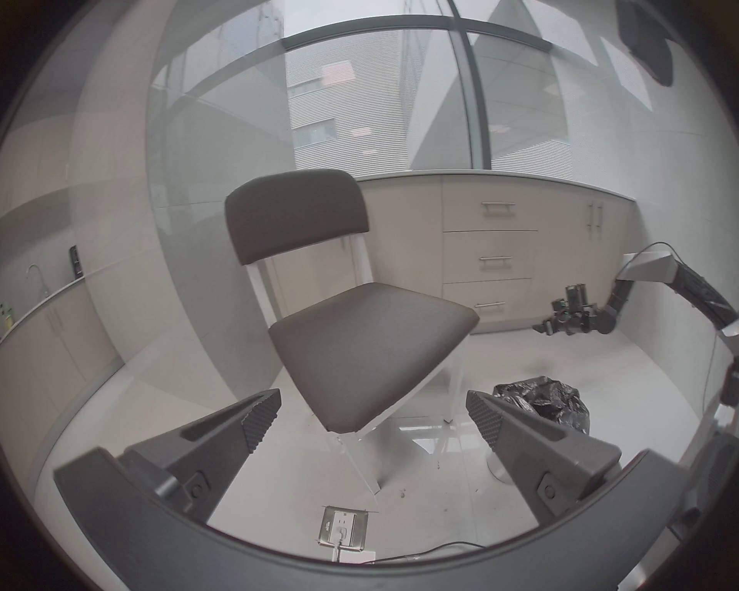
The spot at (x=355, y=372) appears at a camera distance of 29 cm.
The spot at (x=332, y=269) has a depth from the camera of 85 cm.
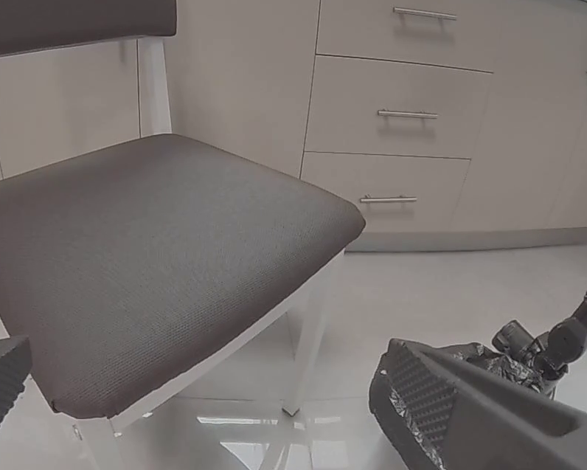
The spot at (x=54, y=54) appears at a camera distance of 64 cm.
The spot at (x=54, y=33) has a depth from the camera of 37 cm.
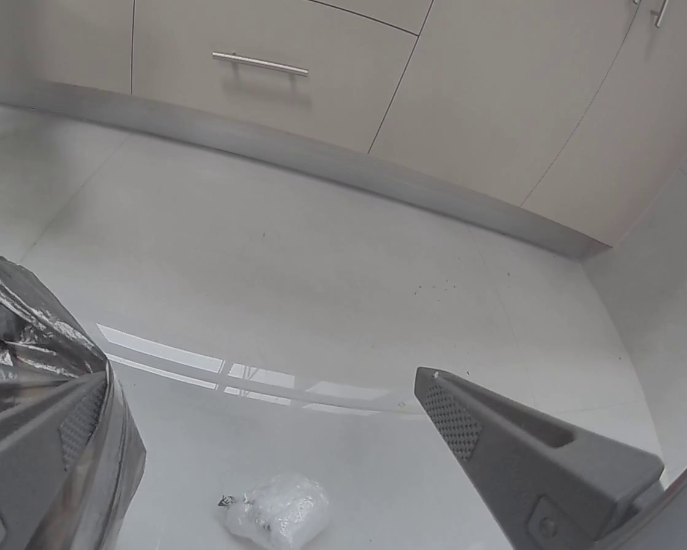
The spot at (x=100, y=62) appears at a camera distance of 36 cm.
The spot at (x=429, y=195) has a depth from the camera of 72 cm.
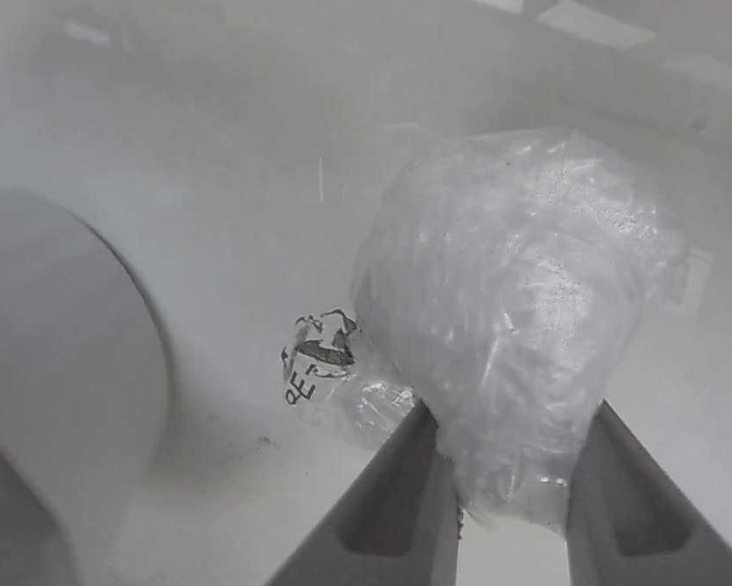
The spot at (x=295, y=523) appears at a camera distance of 28 cm.
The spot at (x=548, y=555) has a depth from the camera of 30 cm.
